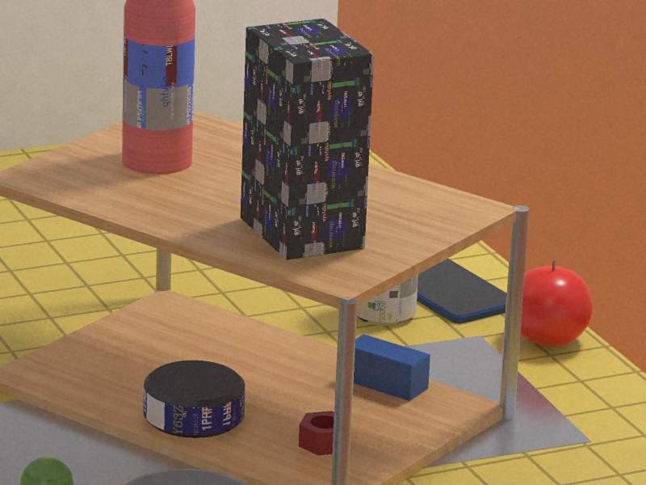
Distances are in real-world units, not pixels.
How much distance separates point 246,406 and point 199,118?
278 millimetres

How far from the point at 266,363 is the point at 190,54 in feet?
0.963

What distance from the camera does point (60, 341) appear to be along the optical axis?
2645mm

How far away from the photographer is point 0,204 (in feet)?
9.703

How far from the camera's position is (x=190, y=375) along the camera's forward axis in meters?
2.510

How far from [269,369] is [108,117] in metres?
0.600

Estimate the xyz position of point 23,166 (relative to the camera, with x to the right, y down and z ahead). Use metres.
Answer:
(-0.254, -0.064, 2.532)

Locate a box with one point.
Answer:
(306, 137)

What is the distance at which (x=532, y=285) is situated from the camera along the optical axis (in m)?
2.672

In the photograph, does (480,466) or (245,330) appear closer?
(480,466)

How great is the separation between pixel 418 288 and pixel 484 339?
10.6cm

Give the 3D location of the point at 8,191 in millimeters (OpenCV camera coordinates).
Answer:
(-262, -43, 2489)

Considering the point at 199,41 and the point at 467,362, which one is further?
the point at 199,41

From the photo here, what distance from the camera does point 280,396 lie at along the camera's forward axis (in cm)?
256.0

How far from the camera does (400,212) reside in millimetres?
2472

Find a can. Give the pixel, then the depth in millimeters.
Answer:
(194,398), 2470 millimeters

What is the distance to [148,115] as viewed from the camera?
8.229 ft

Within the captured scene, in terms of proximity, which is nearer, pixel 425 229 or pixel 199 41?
pixel 425 229

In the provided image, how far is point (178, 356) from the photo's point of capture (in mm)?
2627
